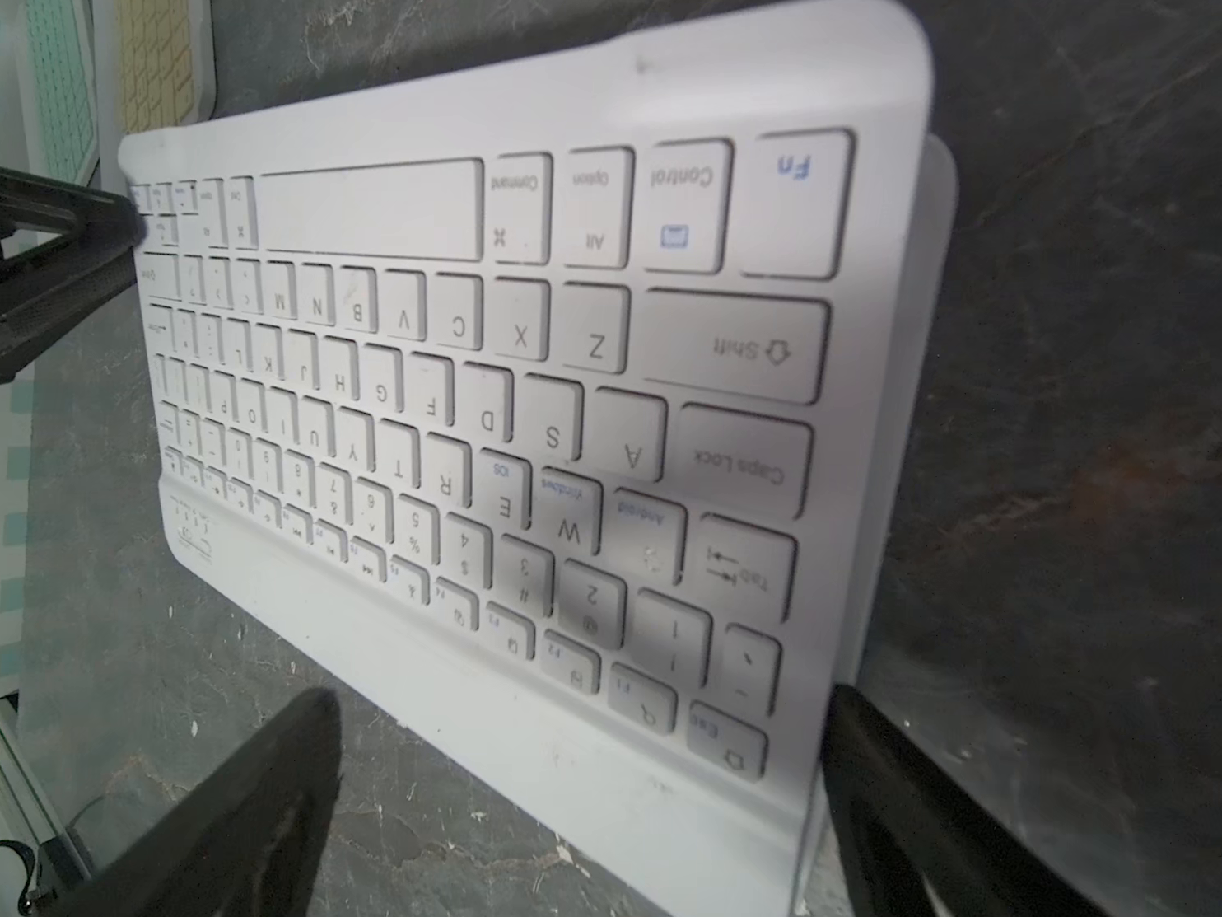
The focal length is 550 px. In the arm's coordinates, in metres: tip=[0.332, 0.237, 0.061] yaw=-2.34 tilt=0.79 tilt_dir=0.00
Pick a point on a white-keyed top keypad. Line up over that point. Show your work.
White-keyed top keypad: at (485, 347)
Where the gripper would land: (631, 698)
Offset right in the picture ≈ -0.028 m
Offset up in the picture ≈ 0.066 m
Picture right, in the arm's axes = (cos(yaw), sin(yaw)) = (cos(-2.34), sin(-2.34)) = (-0.696, -0.718)
Picture up, in the arm's axes = (-sin(yaw), cos(yaw)) = (0.718, -0.696)
Move = offset right · picture right + offset up · picture up = -0.028 · (-0.696, -0.718) + 0.066 · (0.718, -0.696) = (0.067, -0.026) m
New position = tip + move = (0.332, 0.237) + (0.067, -0.026) = (0.399, 0.211) m
Length of the move = √(0.067² + (-0.026)²) = 0.072 m
Lined up before the move (within 0.02 m)? 0.072 ≥ 0.02, so no
